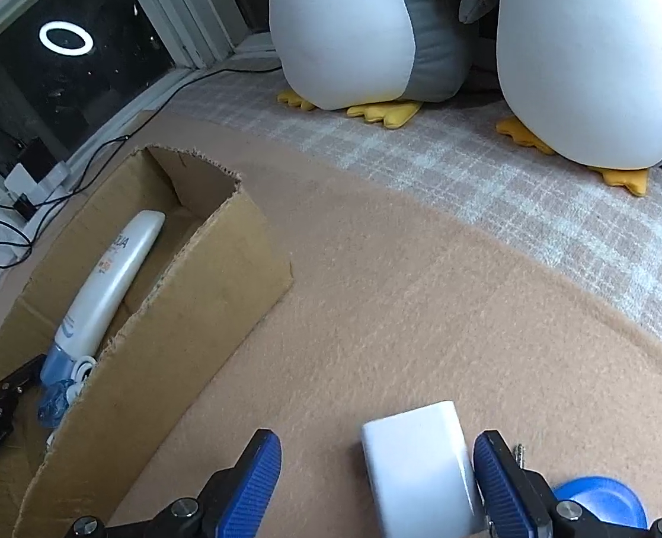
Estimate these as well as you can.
Order the box at column 167, row 309 and the blue round lid at column 603, row 508 by distance to the camera: which is closest? Answer: blue round lid
I need to know: is the white plug charger at column 422, row 490 nearer the camera than point column 323, row 440 is? Answer: Yes
Camera distance of point column 245, row 86? [mm] Digits only. Answer: 421
Is point column 253, row 153 more remote from the camera than point column 190, row 264? Answer: Yes
Quick one: depth of point column 441, row 210? [mm] Digits only. Answer: 189
Determine whether point column 123, row 400 is positioned farther from the camera than point column 280, row 311. Answer: No
How far is the white plug charger at column 422, row 490 to point column 253, row 153? [mm] Digits only. Answer: 275
